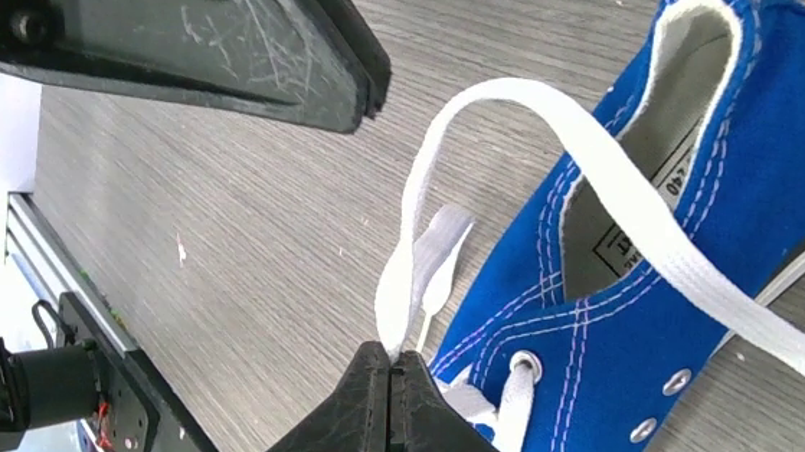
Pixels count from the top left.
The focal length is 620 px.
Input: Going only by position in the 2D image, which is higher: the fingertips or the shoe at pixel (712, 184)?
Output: The shoe at pixel (712, 184)
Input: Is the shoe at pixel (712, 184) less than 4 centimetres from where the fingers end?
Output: No
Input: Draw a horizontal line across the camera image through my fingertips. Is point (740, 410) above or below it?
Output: Below
